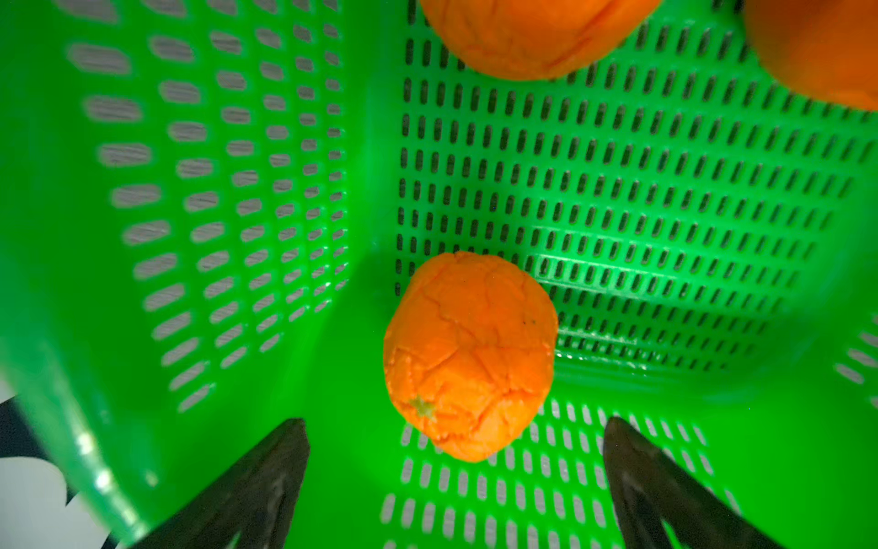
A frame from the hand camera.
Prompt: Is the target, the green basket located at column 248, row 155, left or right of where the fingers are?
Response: left

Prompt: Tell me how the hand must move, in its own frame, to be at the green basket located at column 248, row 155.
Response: left by 5.2 centimetres, up by 7.6 centimetres and forward by 2.1 centimetres

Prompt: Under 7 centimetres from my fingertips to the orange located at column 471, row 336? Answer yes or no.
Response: yes

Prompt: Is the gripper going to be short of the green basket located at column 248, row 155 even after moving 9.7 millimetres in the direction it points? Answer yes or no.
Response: yes

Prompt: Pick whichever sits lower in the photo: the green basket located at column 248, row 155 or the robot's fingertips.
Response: the robot's fingertips

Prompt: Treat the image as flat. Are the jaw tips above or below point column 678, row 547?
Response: above

